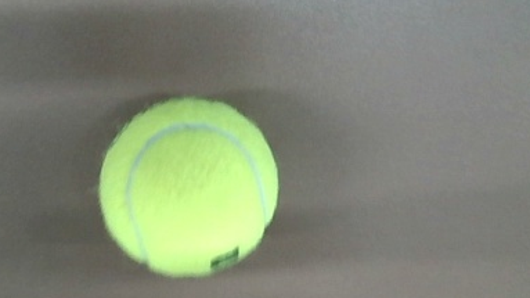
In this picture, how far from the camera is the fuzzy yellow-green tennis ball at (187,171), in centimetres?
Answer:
Approx. 18.3 centimetres.
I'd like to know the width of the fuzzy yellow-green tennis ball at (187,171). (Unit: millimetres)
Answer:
Approx. 65 millimetres.
